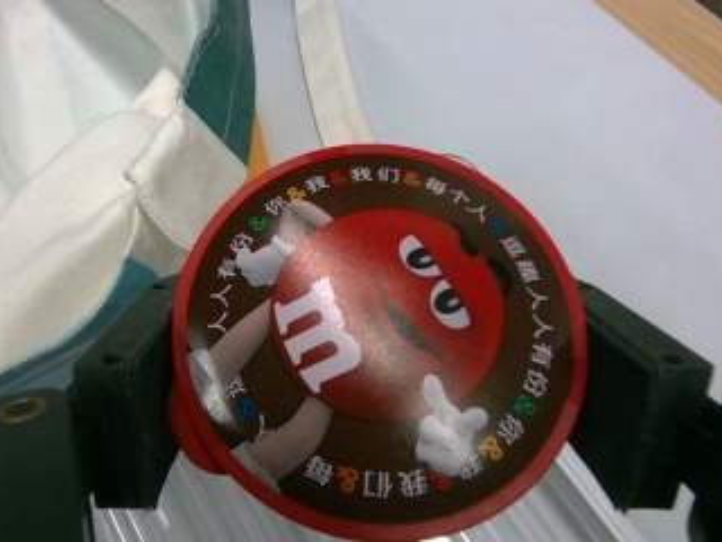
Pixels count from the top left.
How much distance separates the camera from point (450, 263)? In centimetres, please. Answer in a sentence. Looking through the camera, point (450, 263) is about 8.5 cm away.
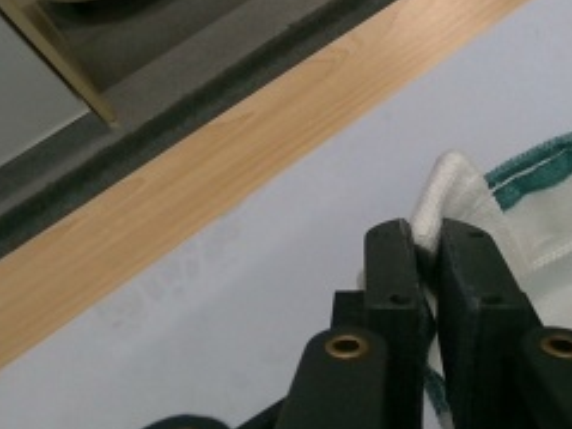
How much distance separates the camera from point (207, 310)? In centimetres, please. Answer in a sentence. Looking through the camera, point (207, 310) is about 27.0 cm away.
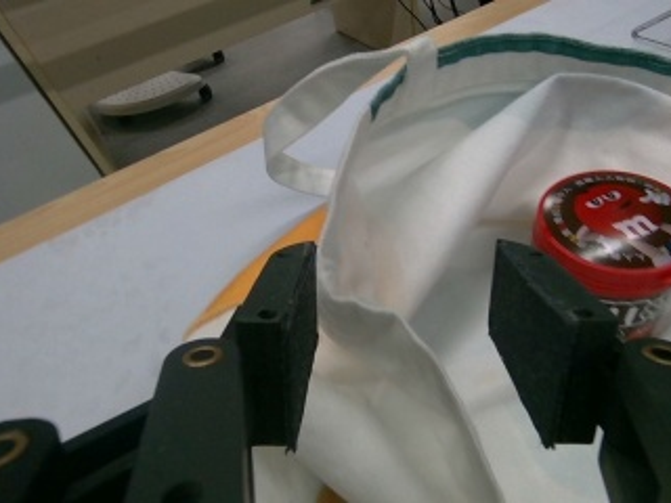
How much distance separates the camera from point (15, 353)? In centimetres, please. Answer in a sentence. Looking through the camera, point (15, 353) is about 30.3 cm away.
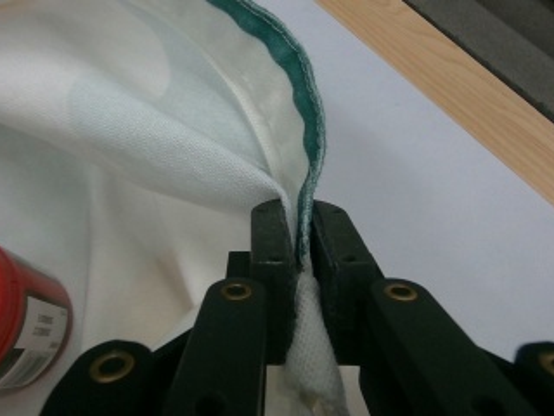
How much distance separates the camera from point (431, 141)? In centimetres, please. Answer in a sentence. Looking through the camera, point (431, 141) is about 27.3 cm away.
